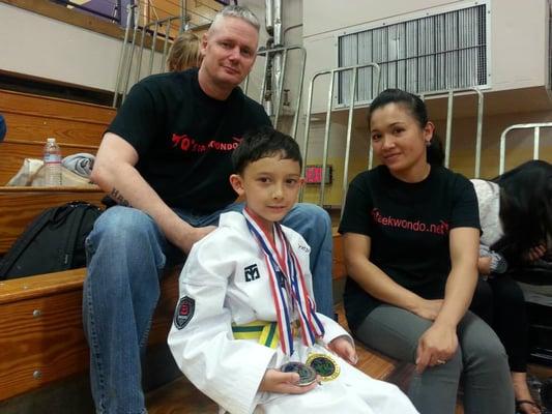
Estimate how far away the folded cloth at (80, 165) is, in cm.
197.4
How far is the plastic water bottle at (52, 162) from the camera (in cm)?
179.5
